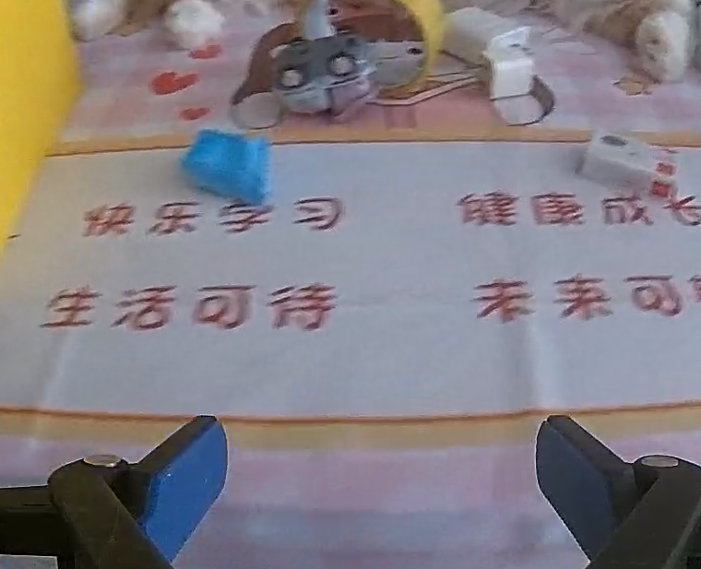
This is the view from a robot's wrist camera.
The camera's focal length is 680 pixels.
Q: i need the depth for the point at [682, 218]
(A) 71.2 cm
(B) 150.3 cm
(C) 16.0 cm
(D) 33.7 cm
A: D
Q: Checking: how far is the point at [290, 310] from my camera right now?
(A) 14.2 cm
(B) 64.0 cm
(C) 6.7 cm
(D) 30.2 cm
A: D
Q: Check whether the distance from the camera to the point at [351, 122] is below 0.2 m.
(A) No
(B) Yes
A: A
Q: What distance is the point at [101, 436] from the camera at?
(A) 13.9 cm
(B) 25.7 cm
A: B
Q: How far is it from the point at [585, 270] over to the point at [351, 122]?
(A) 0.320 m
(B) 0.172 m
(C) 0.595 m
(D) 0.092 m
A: B
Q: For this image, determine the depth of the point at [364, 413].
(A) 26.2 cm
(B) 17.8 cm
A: A
